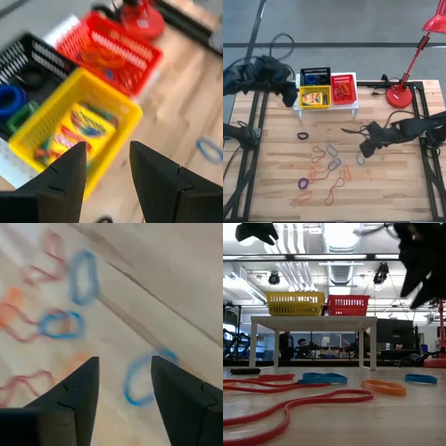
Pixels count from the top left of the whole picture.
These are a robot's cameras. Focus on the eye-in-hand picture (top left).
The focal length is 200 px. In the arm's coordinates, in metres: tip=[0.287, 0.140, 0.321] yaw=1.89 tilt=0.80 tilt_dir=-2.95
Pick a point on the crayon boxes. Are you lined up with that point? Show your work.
Crayon boxes: pixel (77, 131)
Going straight down, the gripper lands at: (75, 192)
Error right in the picture ≈ -0.009 m
Error up in the picture ≈ 0.067 m
Picture right, in the arm's axes = (cos(yaw), sin(yaw)) = (cos(1.89), sin(1.89)) = (-0.314, 0.949)
Picture up, in the arm's axes = (-sin(yaw), cos(yaw)) = (-0.949, -0.314)
Move = error right × picture right + error up × picture up = -0.009 × (-0.314, 0.949) + 0.067 × (-0.949, -0.314) = (-0.061, -0.030) m
Goal = tip + move = (0.287, 0.140) + (-0.061, -0.030) = (0.226, 0.110) m
Length of the move = √((-0.061)² + (-0.030)²) = 0.068 m
Lined up (within 0.02 m)? 0.068 ≥ 0.02, so no
